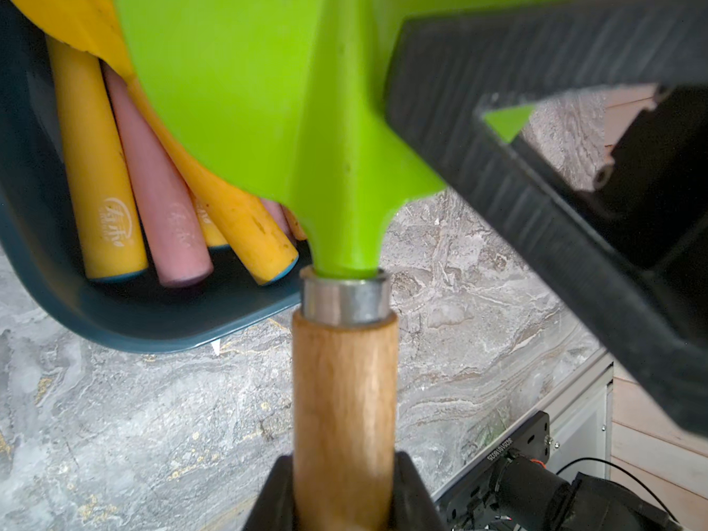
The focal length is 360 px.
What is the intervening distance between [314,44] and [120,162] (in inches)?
5.29

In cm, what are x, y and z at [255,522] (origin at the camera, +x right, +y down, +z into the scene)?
(-1.9, 4.6, 6.8)

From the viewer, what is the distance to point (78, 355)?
6.80 inches

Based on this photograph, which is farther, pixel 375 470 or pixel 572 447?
pixel 572 447

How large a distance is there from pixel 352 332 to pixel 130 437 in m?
0.19

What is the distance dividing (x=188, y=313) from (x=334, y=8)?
0.14m

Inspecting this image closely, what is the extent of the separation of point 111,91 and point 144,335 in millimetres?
101

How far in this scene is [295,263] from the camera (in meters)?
0.18

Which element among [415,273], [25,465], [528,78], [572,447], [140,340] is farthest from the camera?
[572,447]

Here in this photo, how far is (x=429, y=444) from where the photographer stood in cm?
34.2

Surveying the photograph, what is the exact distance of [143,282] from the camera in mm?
168

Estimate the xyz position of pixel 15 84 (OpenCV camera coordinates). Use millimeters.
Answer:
(-144, -72, 145)

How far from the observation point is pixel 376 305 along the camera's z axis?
67mm

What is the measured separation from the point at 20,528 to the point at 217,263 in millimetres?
151

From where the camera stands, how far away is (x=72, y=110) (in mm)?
140

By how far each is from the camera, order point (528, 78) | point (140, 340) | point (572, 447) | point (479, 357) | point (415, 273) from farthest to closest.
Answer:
point (572, 447)
point (479, 357)
point (415, 273)
point (140, 340)
point (528, 78)

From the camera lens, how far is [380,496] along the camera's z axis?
0.07m

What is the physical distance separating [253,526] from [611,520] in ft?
1.27

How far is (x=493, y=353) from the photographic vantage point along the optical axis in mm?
390

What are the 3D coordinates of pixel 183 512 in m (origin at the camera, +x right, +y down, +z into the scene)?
(-0.104, 0.141, 0.212)

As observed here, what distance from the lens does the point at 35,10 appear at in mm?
120

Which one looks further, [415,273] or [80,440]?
[415,273]

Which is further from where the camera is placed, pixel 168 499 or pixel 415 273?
pixel 415 273
